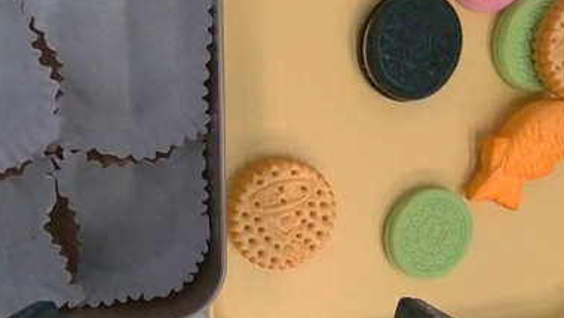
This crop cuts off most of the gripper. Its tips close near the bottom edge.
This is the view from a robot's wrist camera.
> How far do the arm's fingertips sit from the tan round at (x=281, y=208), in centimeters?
10.6 centimeters
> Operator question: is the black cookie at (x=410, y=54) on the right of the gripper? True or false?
true
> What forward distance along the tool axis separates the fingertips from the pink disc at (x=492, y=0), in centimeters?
16.5 centimeters
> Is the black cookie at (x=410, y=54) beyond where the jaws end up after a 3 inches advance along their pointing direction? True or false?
true
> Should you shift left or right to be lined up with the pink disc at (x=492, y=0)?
right
